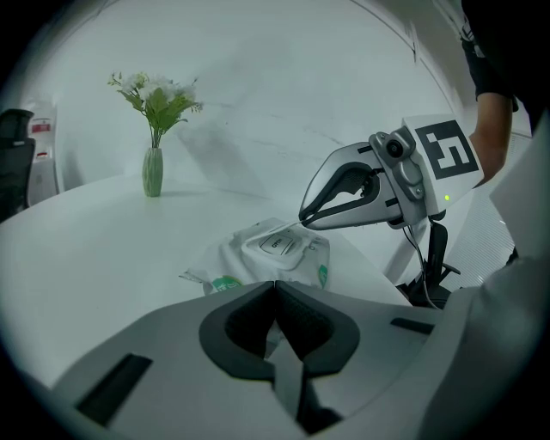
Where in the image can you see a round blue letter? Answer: I can't spot any round blue letter.
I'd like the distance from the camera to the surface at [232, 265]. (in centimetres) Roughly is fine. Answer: It's about 13 centimeters away.
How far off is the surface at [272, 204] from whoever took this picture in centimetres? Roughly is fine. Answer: 50 centimeters from the camera.
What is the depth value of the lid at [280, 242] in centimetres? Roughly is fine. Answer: Looks like 16 centimeters.
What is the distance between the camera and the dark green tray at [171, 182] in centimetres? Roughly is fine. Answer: No dark green tray in view, so I can't say.
